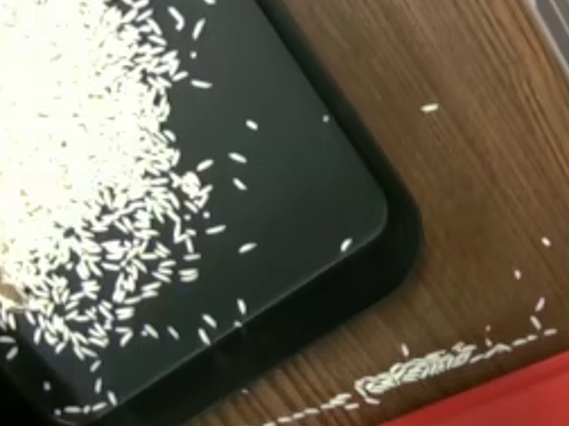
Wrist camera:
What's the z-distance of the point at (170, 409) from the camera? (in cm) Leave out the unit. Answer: 29.0
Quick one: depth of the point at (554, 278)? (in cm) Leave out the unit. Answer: 27.5
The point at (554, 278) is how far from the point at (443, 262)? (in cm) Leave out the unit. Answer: 4.4
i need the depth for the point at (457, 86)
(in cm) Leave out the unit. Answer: 26.3
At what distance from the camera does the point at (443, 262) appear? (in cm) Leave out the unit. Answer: 27.8
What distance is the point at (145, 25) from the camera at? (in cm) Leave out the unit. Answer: 26.8
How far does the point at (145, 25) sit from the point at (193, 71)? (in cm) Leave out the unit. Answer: 2.1
